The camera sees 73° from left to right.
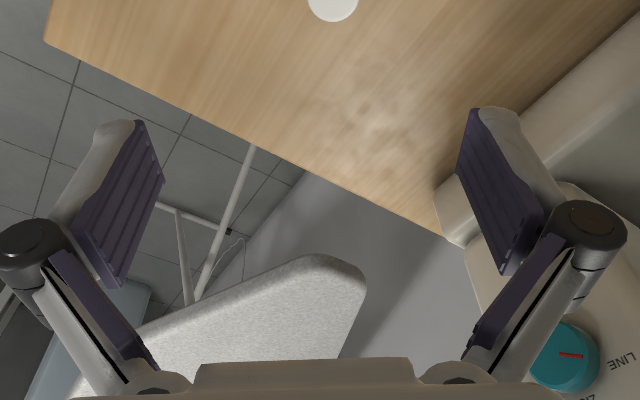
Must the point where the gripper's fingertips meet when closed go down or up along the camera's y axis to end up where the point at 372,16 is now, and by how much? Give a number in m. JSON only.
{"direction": "up", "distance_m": 0.112}

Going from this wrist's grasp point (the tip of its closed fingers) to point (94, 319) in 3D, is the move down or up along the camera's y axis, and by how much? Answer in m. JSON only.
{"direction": "down", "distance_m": 0.039}

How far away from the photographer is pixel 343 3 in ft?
0.73

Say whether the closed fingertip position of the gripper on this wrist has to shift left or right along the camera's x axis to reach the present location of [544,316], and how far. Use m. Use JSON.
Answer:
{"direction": "right", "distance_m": 0.048}

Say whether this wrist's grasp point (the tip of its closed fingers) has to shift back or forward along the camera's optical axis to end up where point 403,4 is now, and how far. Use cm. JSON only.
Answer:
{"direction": "forward", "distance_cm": 16.2}

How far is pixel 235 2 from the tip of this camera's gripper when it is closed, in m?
0.20

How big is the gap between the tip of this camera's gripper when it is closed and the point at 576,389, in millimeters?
223

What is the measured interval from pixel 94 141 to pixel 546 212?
11.9 centimetres

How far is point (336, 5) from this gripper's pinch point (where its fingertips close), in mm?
121

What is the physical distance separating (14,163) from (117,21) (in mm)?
1471

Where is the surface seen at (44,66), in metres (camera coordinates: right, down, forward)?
(-0.787, -0.381, 1.225)

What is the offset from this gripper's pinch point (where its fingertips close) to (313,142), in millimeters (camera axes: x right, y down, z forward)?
(-2, -33, 242)

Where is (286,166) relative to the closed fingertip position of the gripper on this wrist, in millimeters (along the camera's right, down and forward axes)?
(-114, -100, 1370)

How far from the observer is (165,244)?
1.78 metres

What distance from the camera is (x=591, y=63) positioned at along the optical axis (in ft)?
1.03

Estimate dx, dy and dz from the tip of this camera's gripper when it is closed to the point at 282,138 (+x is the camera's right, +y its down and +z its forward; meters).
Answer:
(-0.029, -0.036, 0.238)

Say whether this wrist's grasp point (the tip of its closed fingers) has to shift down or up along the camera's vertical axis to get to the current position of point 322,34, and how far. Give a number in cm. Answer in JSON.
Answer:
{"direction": "up", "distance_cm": 10.2}

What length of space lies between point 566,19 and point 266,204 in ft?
4.55

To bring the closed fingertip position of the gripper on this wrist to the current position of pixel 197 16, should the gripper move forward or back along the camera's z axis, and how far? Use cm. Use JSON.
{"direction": "forward", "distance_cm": 16.4}

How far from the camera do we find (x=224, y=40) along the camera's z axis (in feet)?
1.02
